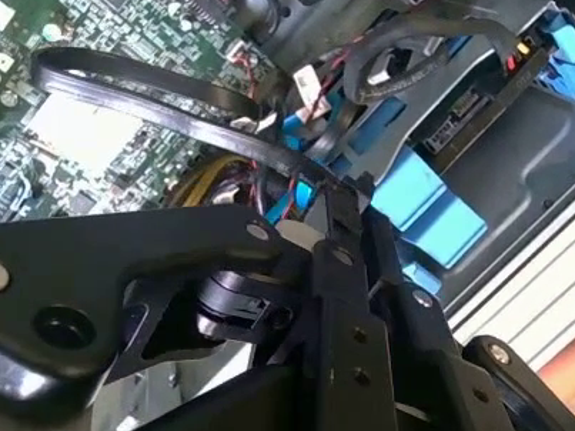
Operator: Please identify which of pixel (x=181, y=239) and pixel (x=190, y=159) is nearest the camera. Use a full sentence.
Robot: For pixel (x=181, y=239) versus pixel (x=190, y=159), closer to the camera is pixel (x=181, y=239).
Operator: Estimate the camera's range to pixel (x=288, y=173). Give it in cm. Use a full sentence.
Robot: The range from the camera to pixel (x=288, y=173) is 16.1 cm.
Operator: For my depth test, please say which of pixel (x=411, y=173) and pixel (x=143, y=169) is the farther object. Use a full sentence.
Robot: As for pixel (x=411, y=173) and pixel (x=143, y=169), the farther away is pixel (x=143, y=169).
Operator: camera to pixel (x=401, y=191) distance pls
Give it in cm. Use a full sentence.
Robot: The distance from the camera to pixel (x=401, y=191) is 22.1 cm.
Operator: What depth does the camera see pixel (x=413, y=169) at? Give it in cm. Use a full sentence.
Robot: The distance from the camera to pixel (x=413, y=169) is 21.7 cm.
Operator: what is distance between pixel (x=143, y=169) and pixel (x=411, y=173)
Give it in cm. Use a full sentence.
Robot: The Euclidean distance from pixel (x=143, y=169) to pixel (x=411, y=173) measures 17.6 cm.
